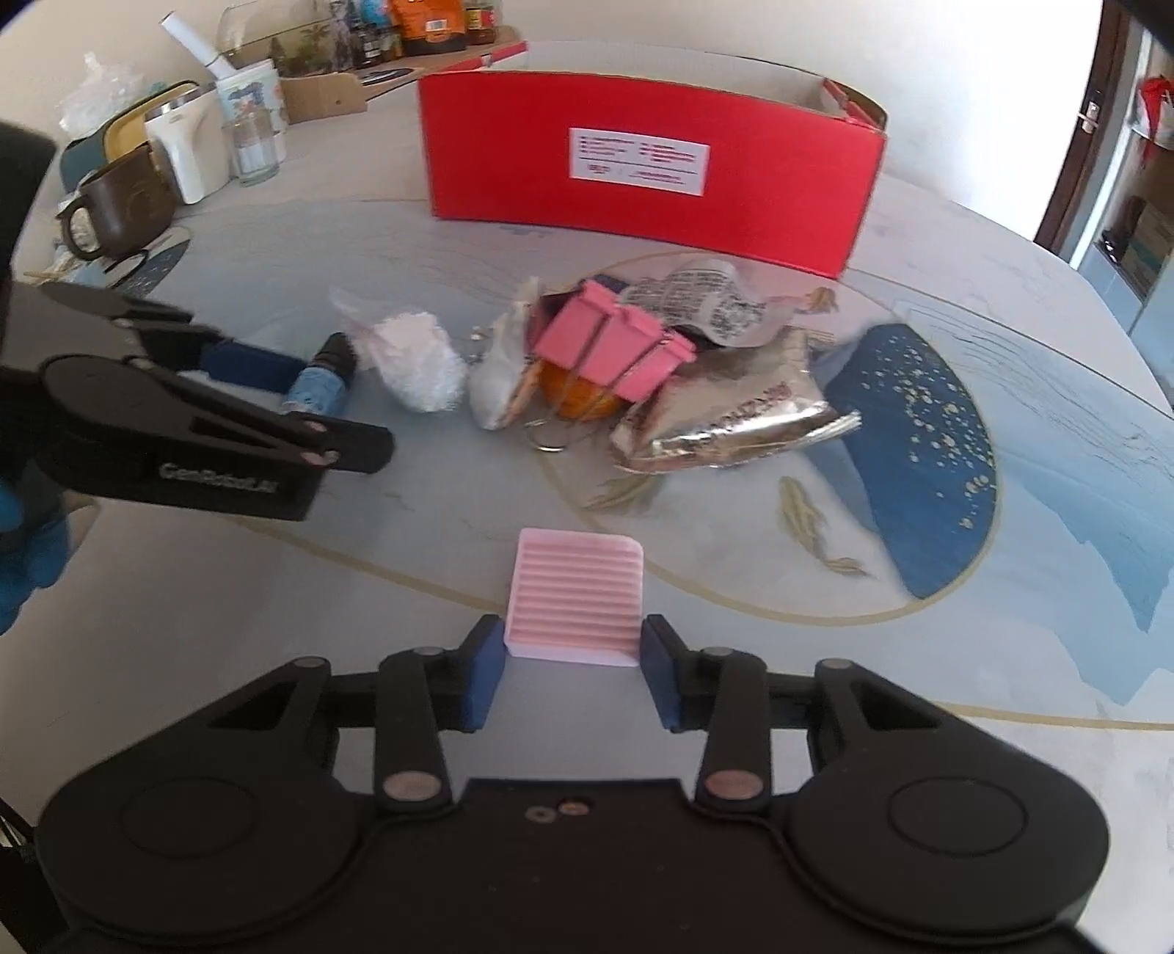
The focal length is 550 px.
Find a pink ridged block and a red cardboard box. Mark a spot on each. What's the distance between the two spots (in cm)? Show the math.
Pink ridged block: at (575, 595), depth ≈ 15.8 cm
Red cardboard box: at (646, 155), depth ≈ 27.2 cm
Offset across the image ≈ 23.3 cm
Depth offset = 27.2 - 15.8 = 11.4 cm
Distance = √(offset across the image² + depth offset²) = √(23.3² + 11.4²) = 25.9 cm
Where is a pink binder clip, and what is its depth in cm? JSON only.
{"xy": [617, 346], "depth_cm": 18.5}
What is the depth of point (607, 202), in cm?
30.7
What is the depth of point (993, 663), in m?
0.16
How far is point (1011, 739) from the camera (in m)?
0.14
